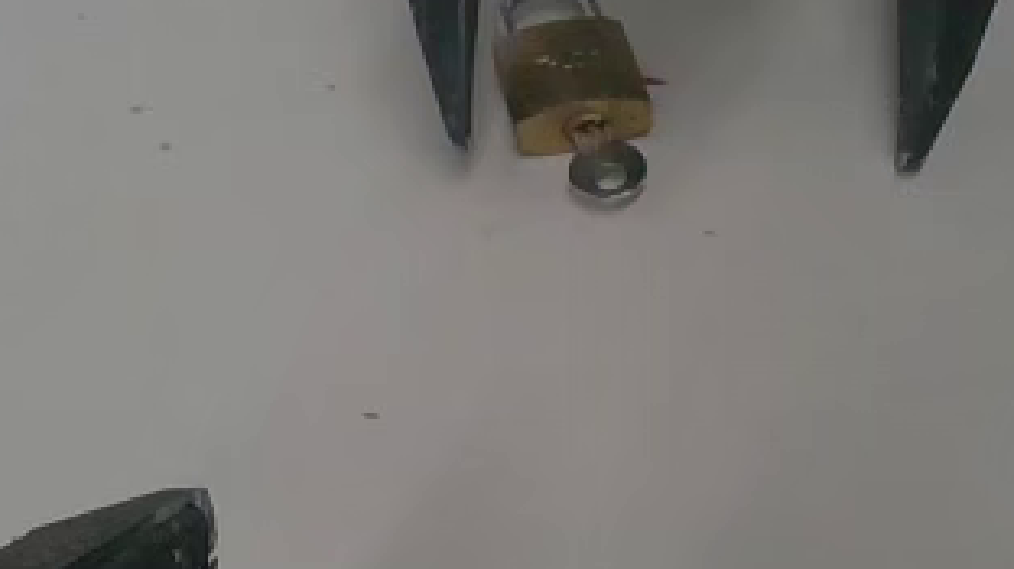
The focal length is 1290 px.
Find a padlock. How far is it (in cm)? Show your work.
Location: (570, 79)
Edge pixels: (499, 77), (633, 49)
Apparent size = sqrt((633 - 499)^2 + (77 - 49)^2) = 137 px
Real size ≈ 2.3 cm
Depth = focal length * real size / apparent size = 1290 * 2.3 / 137 = 21.7 cm
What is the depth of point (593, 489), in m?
0.174
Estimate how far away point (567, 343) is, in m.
0.190
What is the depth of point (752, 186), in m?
0.207
